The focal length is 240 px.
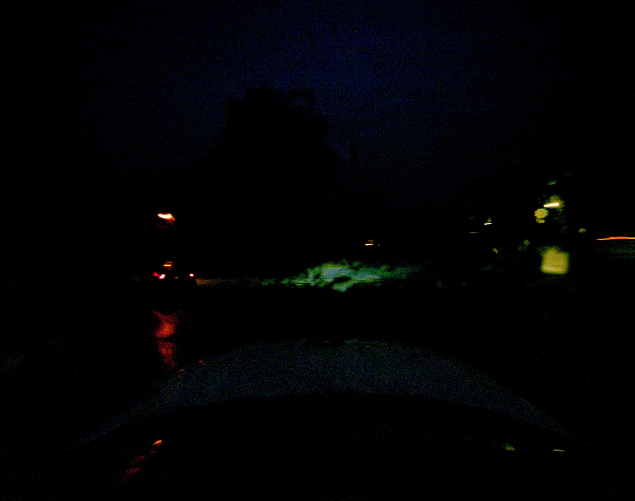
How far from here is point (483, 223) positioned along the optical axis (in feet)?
112

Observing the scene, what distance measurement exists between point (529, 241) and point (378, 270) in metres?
49.5

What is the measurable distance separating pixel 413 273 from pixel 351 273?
3448 mm

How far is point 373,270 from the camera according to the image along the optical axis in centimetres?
1409

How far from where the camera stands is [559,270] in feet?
35.6

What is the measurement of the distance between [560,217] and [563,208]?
4.64ft

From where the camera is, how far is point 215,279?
18.0m

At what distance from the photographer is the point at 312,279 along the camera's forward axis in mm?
12780

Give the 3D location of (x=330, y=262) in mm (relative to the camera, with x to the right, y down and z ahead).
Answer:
(559, 883, 16444)

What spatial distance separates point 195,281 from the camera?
426 inches

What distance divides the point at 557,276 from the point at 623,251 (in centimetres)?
1394

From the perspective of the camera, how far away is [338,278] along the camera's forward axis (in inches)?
483

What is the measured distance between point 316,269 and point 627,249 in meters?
21.5

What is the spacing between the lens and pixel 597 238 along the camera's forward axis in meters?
17.1

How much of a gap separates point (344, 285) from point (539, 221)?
57.5m

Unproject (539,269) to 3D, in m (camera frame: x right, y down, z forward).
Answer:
(10.41, 0.97, 11.37)

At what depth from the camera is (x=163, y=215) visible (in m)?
22.9

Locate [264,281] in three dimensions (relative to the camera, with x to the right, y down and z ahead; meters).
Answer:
(-3.36, 1.90, 14.01)
